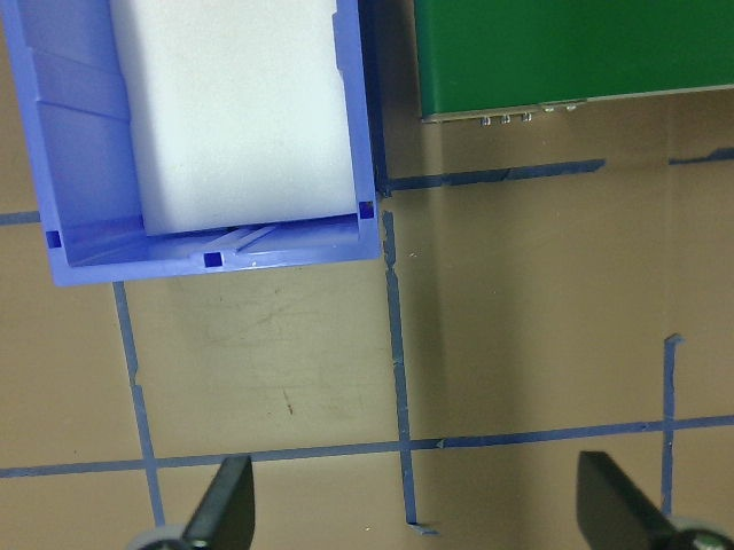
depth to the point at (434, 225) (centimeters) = 45.0
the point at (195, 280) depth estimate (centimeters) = 46.6
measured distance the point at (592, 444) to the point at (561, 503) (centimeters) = 6.6
